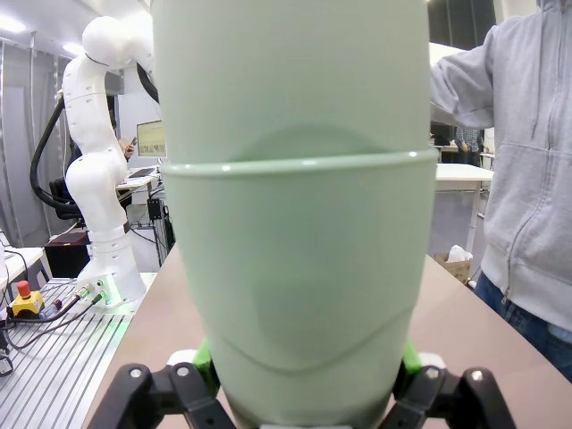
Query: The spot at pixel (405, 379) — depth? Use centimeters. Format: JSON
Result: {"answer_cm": 9.5}
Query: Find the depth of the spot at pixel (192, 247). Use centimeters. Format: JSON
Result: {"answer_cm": 7.0}
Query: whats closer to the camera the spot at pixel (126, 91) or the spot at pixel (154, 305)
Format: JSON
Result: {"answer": "spot at pixel (154, 305)"}
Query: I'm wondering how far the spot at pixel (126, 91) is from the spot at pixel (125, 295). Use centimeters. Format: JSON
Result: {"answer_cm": 603.0}
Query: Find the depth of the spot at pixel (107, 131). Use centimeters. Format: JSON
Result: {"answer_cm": 70.5}
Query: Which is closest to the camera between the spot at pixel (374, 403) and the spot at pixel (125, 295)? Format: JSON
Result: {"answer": "spot at pixel (374, 403)"}
